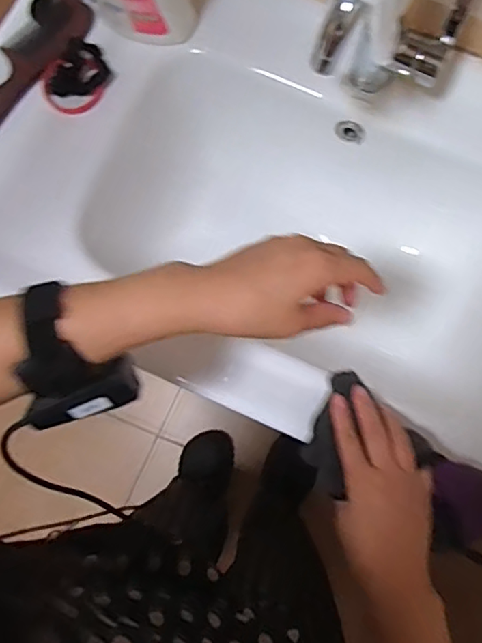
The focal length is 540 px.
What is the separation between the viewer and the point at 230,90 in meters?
0.609

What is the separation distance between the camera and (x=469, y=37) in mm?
536

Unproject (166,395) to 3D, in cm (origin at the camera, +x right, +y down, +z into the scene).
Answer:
(-16.8, 16.1, 135.2)

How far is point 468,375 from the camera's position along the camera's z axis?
2.394ft

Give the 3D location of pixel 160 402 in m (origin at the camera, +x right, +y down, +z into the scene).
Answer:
(-0.180, 0.176, 1.349)

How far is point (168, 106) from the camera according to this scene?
607 mm

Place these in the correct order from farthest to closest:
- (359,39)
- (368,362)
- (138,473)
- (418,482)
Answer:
(138,473) → (368,362) → (359,39) → (418,482)

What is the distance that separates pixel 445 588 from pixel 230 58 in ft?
2.310

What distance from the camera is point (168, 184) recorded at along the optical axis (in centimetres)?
64.7

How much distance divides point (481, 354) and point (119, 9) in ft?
2.029

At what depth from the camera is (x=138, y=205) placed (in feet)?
2.106

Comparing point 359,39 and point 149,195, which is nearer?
point 359,39

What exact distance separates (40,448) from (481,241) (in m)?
1.005

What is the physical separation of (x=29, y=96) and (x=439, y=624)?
63.8 cm

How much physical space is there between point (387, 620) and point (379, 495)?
0.086m

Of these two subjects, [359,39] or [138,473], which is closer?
[359,39]

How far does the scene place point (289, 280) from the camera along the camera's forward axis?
353 millimetres

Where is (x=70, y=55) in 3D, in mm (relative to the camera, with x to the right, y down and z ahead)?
(-194, -309, 608)

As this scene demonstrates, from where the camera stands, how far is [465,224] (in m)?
0.669

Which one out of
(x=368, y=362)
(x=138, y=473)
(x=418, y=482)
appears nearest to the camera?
(x=418, y=482)

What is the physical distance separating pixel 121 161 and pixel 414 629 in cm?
51.7

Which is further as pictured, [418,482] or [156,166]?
[156,166]

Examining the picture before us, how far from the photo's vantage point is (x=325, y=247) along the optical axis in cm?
37.8
